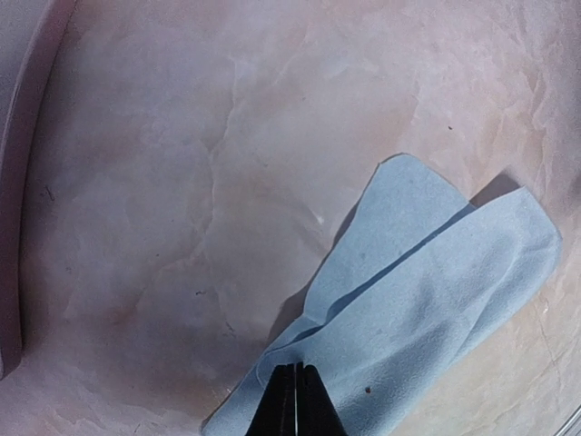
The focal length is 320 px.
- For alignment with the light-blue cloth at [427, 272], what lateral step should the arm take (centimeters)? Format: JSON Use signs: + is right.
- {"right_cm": 4.5}
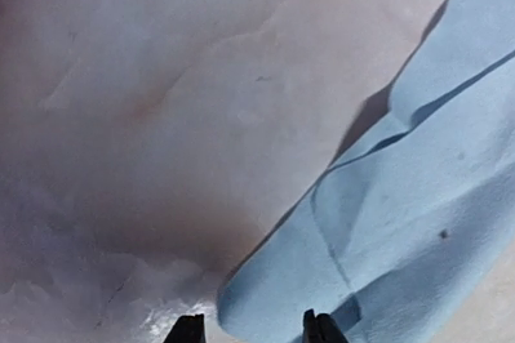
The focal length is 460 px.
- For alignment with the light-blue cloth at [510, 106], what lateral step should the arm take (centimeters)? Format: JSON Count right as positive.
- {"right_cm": 7.7}
